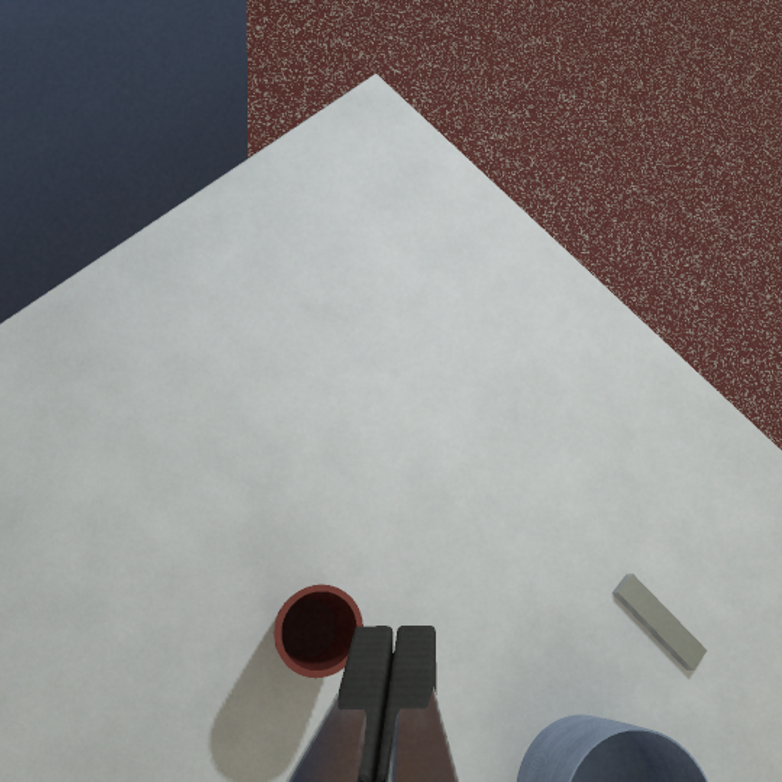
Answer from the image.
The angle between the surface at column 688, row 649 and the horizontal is 1°.
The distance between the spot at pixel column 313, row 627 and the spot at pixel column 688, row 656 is 300 millimetres.
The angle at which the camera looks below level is 68°.
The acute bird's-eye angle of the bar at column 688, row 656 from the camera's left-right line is 45°.
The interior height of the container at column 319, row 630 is 87 millimetres.
